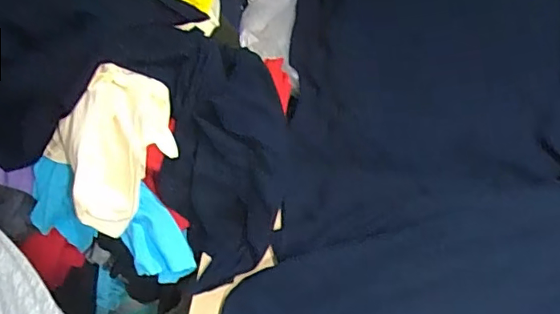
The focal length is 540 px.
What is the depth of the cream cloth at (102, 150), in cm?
79.9
